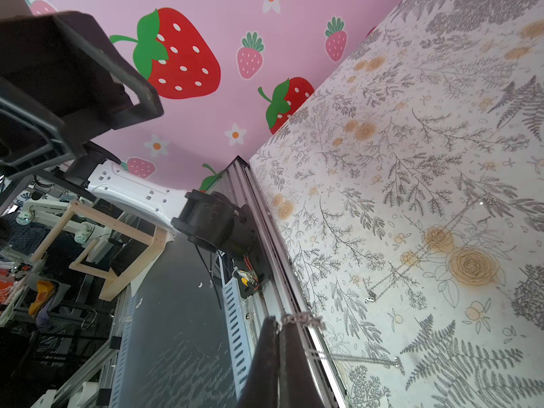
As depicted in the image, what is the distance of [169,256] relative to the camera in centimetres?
67.0

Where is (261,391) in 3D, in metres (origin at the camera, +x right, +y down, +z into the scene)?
(-0.002, 0.046, 0.061)

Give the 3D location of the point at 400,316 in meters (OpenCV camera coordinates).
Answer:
(0.143, 0.116, 0.252)

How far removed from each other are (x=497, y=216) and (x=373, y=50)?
0.436 metres

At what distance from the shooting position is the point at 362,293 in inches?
11.38

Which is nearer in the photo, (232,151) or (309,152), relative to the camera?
(309,152)

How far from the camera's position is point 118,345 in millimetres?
615

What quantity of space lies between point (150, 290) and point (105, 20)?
0.598 metres

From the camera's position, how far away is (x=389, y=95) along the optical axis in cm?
41.5

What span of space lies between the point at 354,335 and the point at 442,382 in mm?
86

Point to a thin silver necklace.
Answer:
(299, 317)

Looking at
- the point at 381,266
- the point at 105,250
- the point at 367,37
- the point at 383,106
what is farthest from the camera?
the point at 105,250

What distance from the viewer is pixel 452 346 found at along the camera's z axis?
0.703 feet

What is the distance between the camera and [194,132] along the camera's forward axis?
2.058ft

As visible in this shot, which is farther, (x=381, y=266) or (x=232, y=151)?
(x=232, y=151)

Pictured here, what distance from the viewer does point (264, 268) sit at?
1.315 feet

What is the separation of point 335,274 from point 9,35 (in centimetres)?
34.6

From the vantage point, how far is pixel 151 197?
0.385 meters
